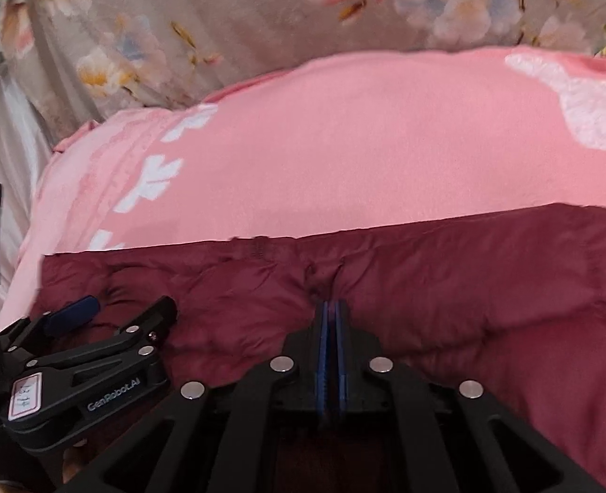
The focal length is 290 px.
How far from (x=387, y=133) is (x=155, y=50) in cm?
47.0

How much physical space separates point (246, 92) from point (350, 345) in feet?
1.574

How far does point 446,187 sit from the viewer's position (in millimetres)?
196

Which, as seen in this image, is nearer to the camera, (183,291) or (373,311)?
(373,311)

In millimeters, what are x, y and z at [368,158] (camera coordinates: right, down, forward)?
(58, -78, 246)

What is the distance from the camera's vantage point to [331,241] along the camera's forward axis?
0.150 meters

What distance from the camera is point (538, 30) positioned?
257 mm

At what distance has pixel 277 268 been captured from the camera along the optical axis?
0.150m

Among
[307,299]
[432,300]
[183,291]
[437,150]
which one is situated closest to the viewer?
[432,300]

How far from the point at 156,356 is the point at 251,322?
0.049 metres

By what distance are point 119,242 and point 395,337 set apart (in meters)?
0.323

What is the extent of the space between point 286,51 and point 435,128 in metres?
0.314

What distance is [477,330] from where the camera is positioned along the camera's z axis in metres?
0.098

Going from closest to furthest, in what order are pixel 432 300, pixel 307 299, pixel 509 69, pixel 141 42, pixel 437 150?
pixel 432 300
pixel 307 299
pixel 437 150
pixel 509 69
pixel 141 42

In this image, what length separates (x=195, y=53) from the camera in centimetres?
41.3

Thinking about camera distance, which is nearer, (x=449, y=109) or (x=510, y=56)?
(x=449, y=109)

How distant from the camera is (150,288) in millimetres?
173

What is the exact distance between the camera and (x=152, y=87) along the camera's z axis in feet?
1.609

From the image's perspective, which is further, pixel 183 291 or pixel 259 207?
pixel 259 207

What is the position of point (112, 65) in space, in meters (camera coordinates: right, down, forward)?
(-0.419, -0.370, 0.426)

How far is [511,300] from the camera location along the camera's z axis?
9.5cm

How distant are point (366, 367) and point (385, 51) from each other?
48.8 centimetres

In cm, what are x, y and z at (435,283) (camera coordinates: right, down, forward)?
(5.8, 1.7, 11.6)
